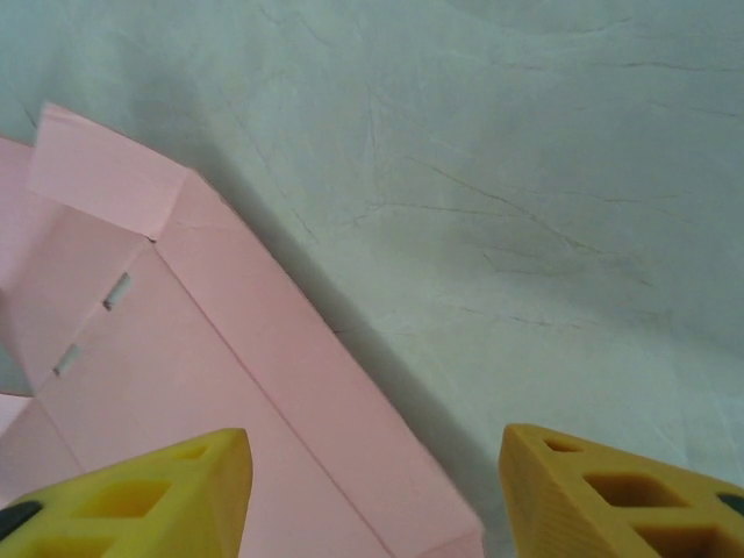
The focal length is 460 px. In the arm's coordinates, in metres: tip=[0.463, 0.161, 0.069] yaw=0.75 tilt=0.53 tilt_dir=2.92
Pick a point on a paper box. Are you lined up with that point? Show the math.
Paper box: pixel (156, 330)
Going straight down, the gripper lands at: (426, 388)
Gap right in the image: about -0.108 m
Gap up in the image: about 0.015 m
Image right, in the arm's axes = (cos(yaw), sin(yaw)) = (cos(0.75), sin(0.75)) = (0.732, 0.682)
Image up, in the arm's axes = (-sin(yaw), cos(yaw)) = (-0.682, 0.732)
Move = gap right * image right + gap up * image up = -0.108 * (0.732, 0.682) + 0.015 * (-0.682, 0.732) = (-0.089, -0.063) m
Target = tip + move = (0.463, 0.161) + (-0.089, -0.063) = (0.374, 0.098) m
Length of the move = sqrt((-0.089)^2 + (-0.063)^2) = 0.109 m
Lined up (within 0.02 m)? 0.109 >= 0.02, so no
